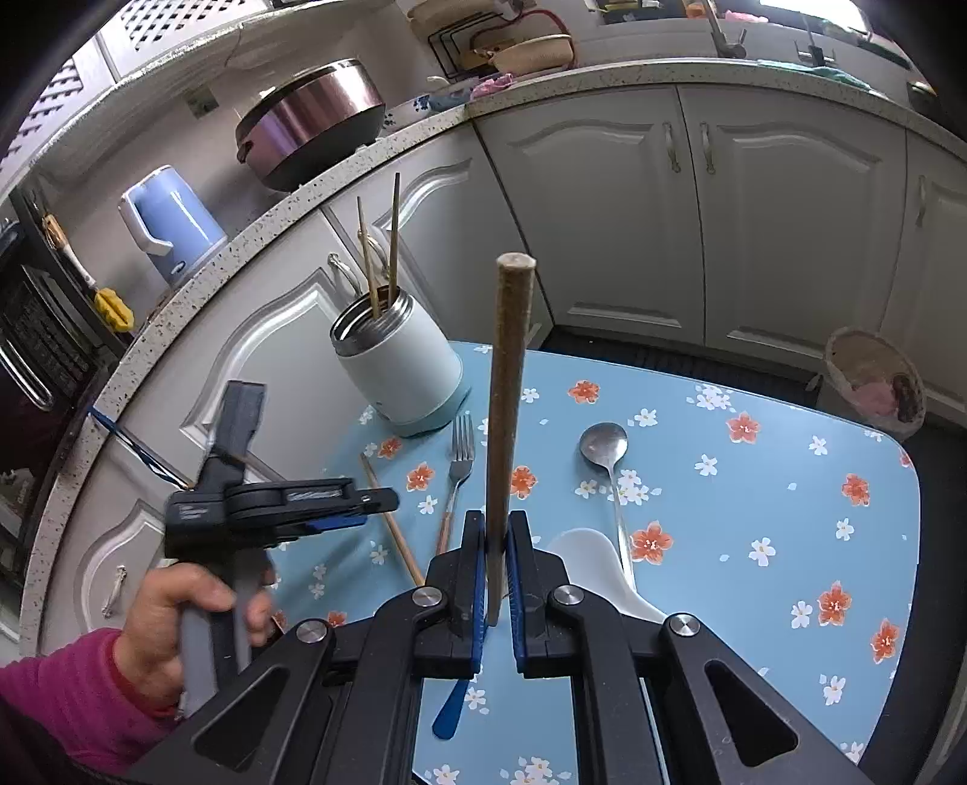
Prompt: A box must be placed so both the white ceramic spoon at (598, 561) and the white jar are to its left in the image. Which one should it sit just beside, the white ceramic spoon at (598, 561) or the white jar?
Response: the white ceramic spoon

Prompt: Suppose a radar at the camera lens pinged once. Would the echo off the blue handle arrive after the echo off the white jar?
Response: no

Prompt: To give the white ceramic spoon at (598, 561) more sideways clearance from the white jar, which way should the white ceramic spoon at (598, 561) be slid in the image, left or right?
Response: right

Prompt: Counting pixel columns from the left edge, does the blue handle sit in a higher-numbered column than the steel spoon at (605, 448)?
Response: no

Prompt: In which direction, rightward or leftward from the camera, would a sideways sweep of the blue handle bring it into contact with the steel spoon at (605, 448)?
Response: rightward

